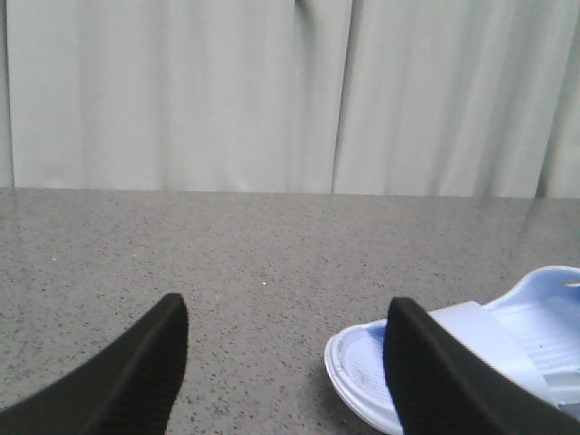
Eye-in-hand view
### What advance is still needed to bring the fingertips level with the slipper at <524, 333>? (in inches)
7.6 in

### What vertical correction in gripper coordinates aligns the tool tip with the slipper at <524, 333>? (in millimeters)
Down 148 mm

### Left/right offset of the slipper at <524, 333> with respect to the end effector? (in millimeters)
Right 185 mm

